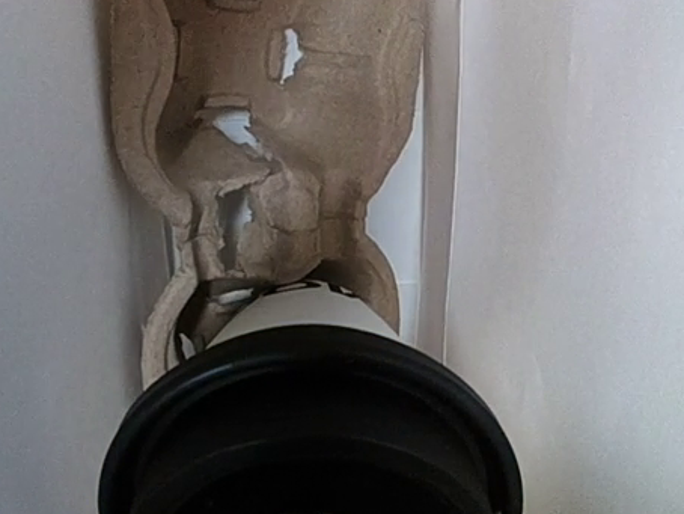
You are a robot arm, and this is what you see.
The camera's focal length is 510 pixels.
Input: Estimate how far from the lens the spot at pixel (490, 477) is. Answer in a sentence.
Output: I'd estimate 87 millimetres.
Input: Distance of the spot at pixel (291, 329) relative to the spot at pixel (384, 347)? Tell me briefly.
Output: Just about 16 millimetres.
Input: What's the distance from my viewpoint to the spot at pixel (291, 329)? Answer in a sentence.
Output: The depth is 85 millimetres.
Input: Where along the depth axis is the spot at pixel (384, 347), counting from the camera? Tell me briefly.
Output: Looks like 83 millimetres.
